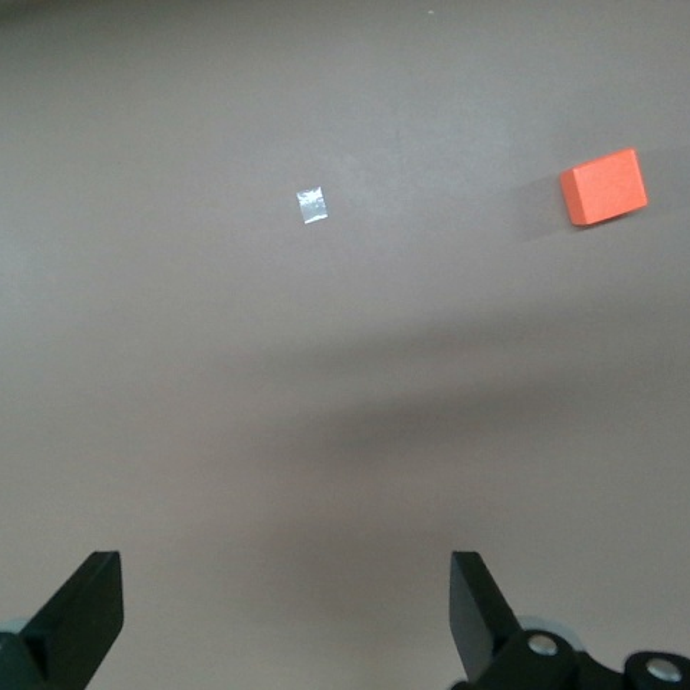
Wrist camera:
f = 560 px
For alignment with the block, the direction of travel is right.
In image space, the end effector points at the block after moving up.
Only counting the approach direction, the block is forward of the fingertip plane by twelve inches.
